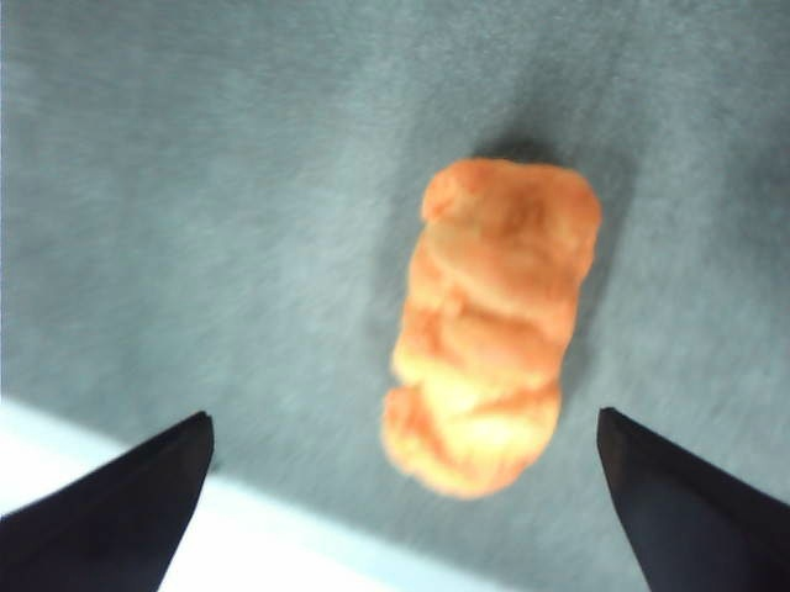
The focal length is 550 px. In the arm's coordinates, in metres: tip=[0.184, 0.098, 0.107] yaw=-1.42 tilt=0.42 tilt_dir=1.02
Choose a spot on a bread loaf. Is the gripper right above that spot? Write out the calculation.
Bread loaf: at (493, 323)
Where the gripper would land: (457, 376)
Gap right in the picture ~ 0.010 m
Gap up in the picture ~ 0.017 m
Picture right, in the arm's axes = (cos(yaw), sin(yaw)) = (cos(-1.42), sin(-1.42)) = (0.150, -0.989)
Picture up, in the arm's axes = (-sin(yaw), cos(yaw)) = (0.989, 0.150)
Move = gap right * picture right + gap up * picture up = 0.010 * (0.150, -0.989) + 0.017 * (0.989, 0.150) = (0.018, -0.007) m
Target = tip + move = (0.184, 0.098) + (0.018, -0.007) = (0.202, 0.091) m
Length of the move = sqrt(0.018**2 + (-0.007)**2) = 0.019 m
Lined up (within 0.02 m)? 0.019 < 0.02, so yes
